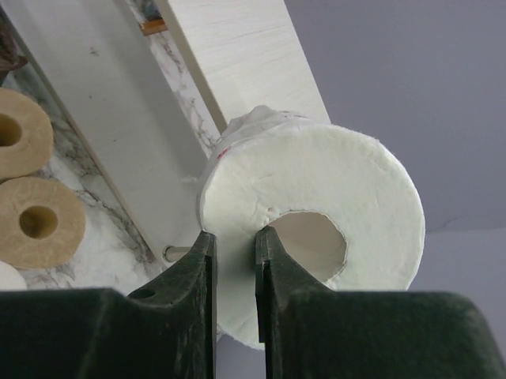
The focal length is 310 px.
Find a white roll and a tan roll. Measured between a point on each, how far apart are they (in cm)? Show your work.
White roll: at (340, 200), depth ≈ 13.7 cm
Tan roll: at (43, 221), depth ≈ 40.1 cm
Difference in the image plane ≈ 31.5 cm
Depth difference = 40.1 − 13.7 = 26.4 cm
Total distance = √(difference in the image plane² + depth difference²) = √(31.5² + 26.4²) = 41.1 cm
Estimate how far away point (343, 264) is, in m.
0.148
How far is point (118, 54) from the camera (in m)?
0.529
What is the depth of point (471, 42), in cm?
50.3
